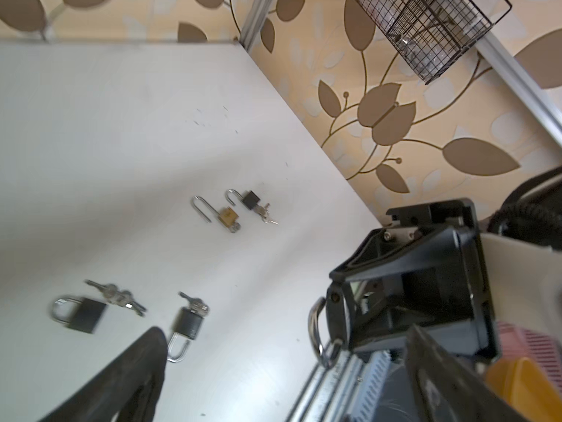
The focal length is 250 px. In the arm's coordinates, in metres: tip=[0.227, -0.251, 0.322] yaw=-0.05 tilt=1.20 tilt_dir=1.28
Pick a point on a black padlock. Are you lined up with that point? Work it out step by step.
Black padlock: at (193, 313)
Where the gripper would land if it went straight down: (155, 389)
Gap right in the picture ≈ 0.024 m
Gap up in the picture ≈ 0.080 m
Picture right, in the arm's axes = (cos(yaw), sin(yaw)) = (cos(-0.05), sin(-0.05)) = (0.999, -0.050)
Picture up, in the arm's axes = (-sin(yaw), cos(yaw)) = (0.050, 0.999)
Move = gap right * picture right + gap up * picture up = 0.024 * (0.999, -0.050) + 0.080 * (0.050, 0.999) = (0.028, 0.079) m
New position = tip + move = (0.227, -0.251) + (0.028, 0.079) = (0.255, -0.172) m
Length of the move = sqrt(0.028^2 + 0.079^2) = 0.084 m
Lined up (within 0.02 m)? 0.084 >= 0.02, so no
